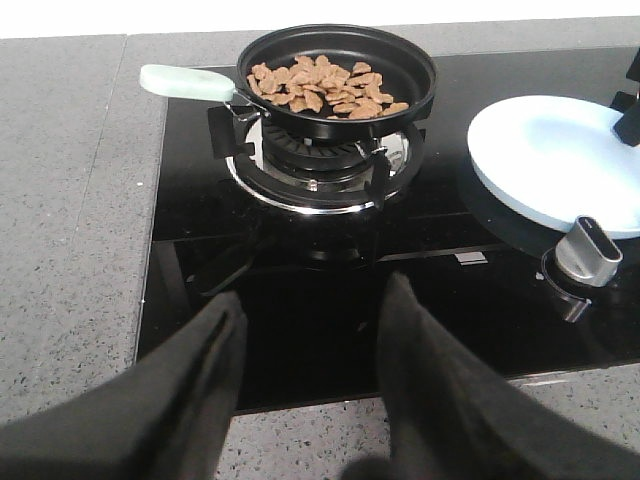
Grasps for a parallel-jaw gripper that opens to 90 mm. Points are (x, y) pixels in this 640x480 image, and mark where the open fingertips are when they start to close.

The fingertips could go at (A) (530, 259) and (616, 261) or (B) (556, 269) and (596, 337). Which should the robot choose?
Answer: A

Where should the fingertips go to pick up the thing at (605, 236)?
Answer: [[559, 237], [598, 297]]

